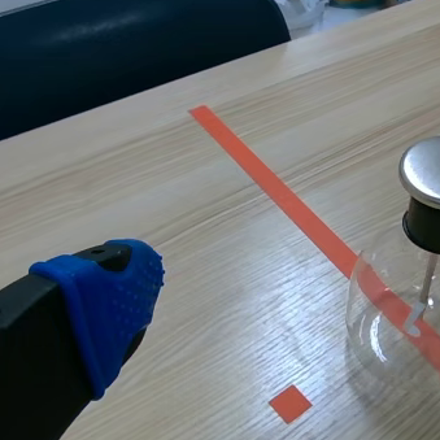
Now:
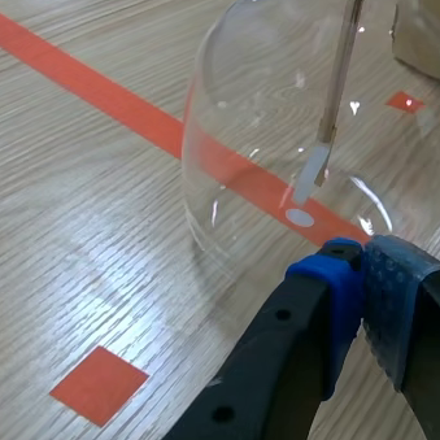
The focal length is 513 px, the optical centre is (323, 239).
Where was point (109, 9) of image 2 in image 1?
[329, 164]
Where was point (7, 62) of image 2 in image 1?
[268, 204]
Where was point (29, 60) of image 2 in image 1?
[280, 203]
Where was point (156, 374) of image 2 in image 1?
[316, 405]
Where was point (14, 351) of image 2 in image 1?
[256, 378]
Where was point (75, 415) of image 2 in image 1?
[277, 416]
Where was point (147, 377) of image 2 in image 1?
[311, 405]
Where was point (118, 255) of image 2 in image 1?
[309, 336]
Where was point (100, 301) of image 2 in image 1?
[296, 361]
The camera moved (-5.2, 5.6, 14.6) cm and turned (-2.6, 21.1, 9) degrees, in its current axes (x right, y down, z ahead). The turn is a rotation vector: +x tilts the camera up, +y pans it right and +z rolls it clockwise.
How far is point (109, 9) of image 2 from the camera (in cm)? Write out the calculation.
In image 1: (329, 164)
Lens distortion: small
Without the rotation = (329, 164) rotated by (2.6, -21.1, -9) degrees = (117, 149)
Shift in y = 149 - 9 = 140 px
Pixels from centre = 149 - 239 = -90 px
Depth = (focal length · move down - pixels from centre · move ahead) / shift = (513 · 5.6 - (-90) · 14.6) / 140 = (2872.8 - (-1314)) / 140 = 4186.8 / 140 = 29.9 cm
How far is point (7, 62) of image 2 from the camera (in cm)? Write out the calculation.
In image 1: (268, 204)
Lens distortion: too large to triangulate
Estimated depth ≈ 24.4 cm
